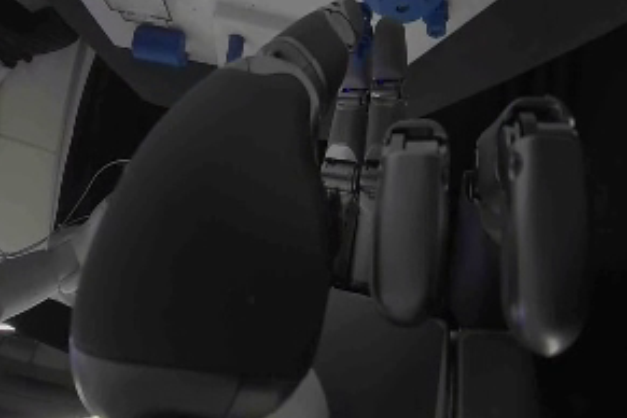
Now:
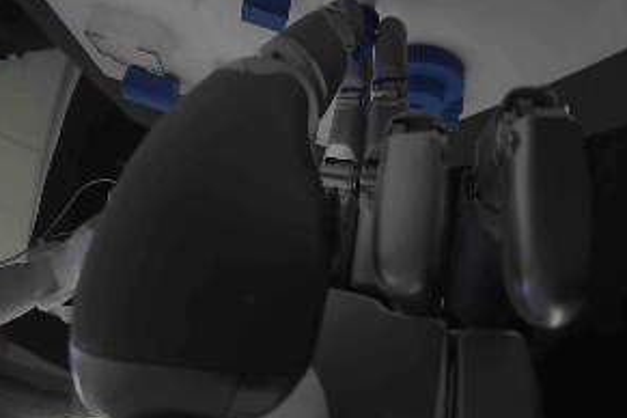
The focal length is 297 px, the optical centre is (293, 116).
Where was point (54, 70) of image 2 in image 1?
[64, 66]
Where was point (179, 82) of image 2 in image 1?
[185, 37]
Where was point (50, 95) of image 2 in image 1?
[61, 95]
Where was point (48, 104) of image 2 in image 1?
[60, 104]
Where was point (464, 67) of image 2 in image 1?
out of view
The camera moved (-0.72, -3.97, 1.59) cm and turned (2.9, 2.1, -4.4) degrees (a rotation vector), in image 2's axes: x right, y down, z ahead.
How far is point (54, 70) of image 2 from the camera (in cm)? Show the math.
In image 1: (64, 66)
Lens distortion: too large to triangulate
Estimated depth ≈ 132.6 cm
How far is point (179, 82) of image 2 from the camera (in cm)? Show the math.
In image 1: (185, 37)
Lens distortion: too large to triangulate
Estimated depth ≈ 32.0 cm
